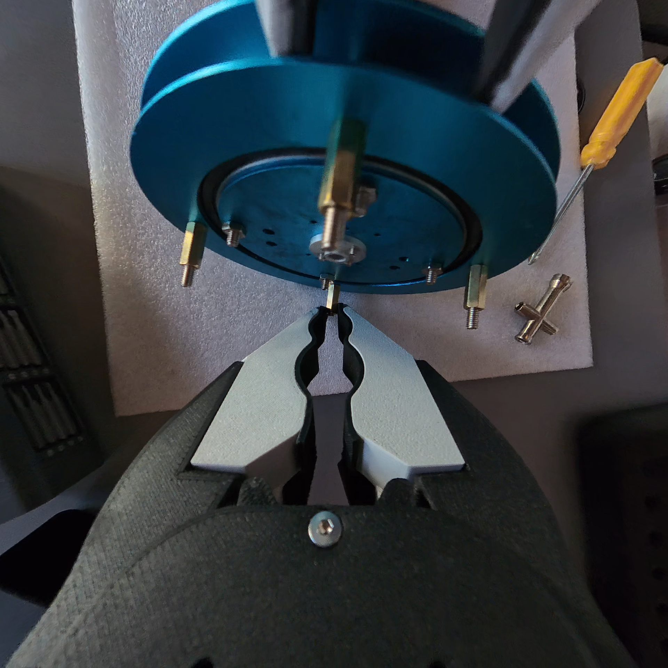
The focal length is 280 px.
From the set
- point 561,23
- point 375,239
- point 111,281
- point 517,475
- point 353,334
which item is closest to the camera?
point 561,23

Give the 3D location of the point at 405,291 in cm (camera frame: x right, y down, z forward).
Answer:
(3.3, -2.0, 13.1)

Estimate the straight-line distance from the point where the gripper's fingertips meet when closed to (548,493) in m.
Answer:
0.183

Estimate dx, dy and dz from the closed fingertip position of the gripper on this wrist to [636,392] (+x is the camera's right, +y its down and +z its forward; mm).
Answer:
(202, 54, 34)

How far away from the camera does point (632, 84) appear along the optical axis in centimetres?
16.7

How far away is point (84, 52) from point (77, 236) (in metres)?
0.092

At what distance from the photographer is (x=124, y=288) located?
5.74 inches

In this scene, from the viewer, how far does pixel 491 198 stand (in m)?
0.063

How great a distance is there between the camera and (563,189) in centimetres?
17.5

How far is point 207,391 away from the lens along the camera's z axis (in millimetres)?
84

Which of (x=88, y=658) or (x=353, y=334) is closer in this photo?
(x=88, y=658)

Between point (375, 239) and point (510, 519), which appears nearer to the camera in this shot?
point (510, 519)

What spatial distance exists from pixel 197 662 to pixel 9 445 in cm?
13.0

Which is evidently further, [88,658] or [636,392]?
[636,392]

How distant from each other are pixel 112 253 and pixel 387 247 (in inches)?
5.61

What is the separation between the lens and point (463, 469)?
64 millimetres

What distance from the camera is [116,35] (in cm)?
14.3

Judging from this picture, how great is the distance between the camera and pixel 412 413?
0.252ft

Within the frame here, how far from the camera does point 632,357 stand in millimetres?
186

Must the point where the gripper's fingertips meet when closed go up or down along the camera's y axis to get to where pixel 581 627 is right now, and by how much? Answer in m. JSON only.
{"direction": "down", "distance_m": 0.059}

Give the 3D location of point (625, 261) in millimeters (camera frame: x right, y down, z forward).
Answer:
(191, -48, 184)

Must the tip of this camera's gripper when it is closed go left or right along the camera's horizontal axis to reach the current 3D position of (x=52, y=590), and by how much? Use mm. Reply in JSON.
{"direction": "left", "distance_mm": 111}

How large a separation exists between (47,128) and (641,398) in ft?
1.254

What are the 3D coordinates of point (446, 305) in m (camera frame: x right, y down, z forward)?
(0.067, -0.017, 0.167)

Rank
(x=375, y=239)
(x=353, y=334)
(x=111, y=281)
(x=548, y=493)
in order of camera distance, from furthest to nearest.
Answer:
(x=548, y=493), (x=111, y=281), (x=353, y=334), (x=375, y=239)

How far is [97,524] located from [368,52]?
9.8 cm

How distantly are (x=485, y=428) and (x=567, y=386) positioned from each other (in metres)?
0.155
